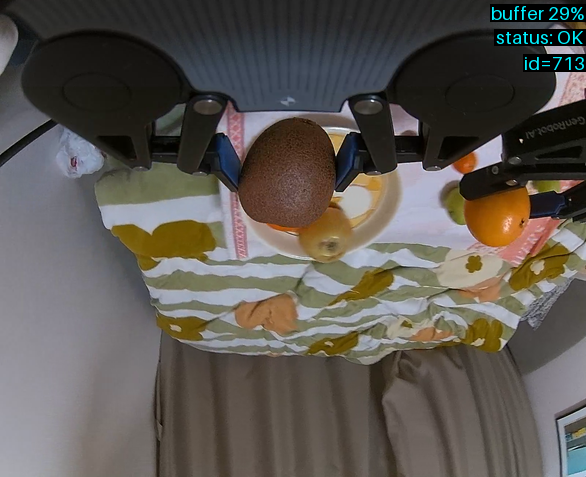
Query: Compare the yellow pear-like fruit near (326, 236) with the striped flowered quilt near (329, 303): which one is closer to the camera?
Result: yellow pear-like fruit
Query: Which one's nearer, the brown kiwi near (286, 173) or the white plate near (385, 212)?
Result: brown kiwi
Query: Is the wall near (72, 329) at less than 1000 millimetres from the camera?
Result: yes
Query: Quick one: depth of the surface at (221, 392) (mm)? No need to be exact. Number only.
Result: 1222
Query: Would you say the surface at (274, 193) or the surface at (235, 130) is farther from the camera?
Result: surface at (235, 130)
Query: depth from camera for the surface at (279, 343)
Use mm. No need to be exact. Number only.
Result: 1121
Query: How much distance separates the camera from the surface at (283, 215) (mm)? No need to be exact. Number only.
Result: 129
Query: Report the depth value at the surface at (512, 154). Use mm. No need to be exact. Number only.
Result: 91
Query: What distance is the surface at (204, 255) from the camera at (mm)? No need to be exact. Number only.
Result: 629
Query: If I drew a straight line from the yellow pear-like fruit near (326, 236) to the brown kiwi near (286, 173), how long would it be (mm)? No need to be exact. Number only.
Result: 215
